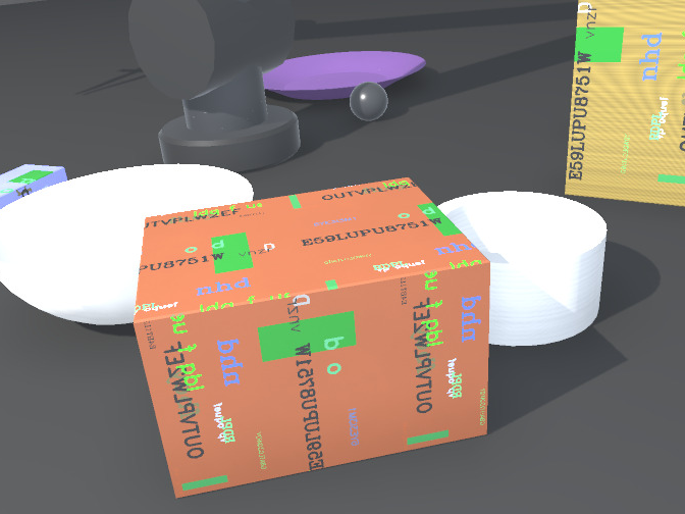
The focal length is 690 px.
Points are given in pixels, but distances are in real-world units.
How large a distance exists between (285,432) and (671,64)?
36.6 centimetres

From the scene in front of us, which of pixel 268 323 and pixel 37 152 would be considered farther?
pixel 37 152

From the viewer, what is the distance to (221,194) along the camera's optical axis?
0.471 meters

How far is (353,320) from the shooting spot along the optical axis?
0.861 ft

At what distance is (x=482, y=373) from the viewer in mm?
287

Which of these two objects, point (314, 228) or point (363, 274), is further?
point (314, 228)

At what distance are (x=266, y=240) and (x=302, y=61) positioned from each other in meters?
0.793

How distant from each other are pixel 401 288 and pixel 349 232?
1.88 inches

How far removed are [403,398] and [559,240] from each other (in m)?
0.176

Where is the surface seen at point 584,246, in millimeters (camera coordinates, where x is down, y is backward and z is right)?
(-5, -352, 122)

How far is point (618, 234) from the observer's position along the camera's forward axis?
47.1cm

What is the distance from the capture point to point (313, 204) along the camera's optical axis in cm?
33.0

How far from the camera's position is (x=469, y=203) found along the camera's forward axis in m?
0.414

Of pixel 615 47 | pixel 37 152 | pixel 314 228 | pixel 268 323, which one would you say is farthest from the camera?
pixel 37 152

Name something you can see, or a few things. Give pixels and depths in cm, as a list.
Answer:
- box [310, 332]: 26.0 cm
- bowl [94, 236]: 47.9 cm
- ball [368, 101]: 75.1 cm

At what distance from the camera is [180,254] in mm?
291

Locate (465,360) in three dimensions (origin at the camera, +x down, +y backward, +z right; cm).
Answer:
(4.2, -28.2, 5.0)

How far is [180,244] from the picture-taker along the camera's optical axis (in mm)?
300
